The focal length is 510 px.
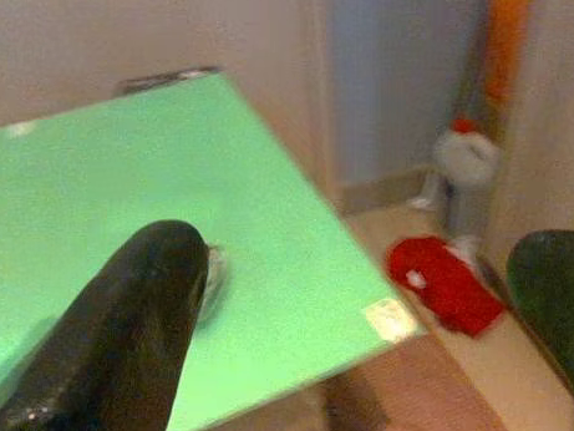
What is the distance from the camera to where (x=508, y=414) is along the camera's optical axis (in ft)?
2.76

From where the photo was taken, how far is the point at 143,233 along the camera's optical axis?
0.09m

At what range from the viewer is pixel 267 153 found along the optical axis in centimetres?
49.4

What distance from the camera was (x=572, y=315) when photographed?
81 mm

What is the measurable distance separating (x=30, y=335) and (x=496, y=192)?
78.7cm

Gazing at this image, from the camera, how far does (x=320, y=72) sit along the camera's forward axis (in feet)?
3.37

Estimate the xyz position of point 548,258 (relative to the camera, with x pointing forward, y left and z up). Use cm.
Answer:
(8.7, -4.7, -0.8)

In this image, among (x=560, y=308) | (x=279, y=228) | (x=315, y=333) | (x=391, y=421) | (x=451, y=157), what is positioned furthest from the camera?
(x=451, y=157)

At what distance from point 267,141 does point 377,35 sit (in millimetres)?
609

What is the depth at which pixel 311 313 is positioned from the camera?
12.89 inches

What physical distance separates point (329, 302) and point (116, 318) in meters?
0.27

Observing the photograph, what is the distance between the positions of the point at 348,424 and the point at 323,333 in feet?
2.03

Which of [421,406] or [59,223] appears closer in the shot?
[59,223]

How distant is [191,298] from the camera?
0.09 metres

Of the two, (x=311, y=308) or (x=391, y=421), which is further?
(x=391, y=421)

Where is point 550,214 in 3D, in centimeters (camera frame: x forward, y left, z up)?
(76.1, -41.6, 0.1)

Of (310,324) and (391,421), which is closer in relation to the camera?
(310,324)

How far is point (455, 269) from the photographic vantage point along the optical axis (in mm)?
1015

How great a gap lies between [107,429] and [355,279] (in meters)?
0.29

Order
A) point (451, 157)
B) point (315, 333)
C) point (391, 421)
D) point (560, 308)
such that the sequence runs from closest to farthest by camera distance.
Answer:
point (560, 308), point (315, 333), point (391, 421), point (451, 157)

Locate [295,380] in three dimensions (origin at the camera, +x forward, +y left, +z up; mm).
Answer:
(292, -5, -96)

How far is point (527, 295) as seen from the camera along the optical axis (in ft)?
0.31

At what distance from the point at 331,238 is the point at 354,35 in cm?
73.3
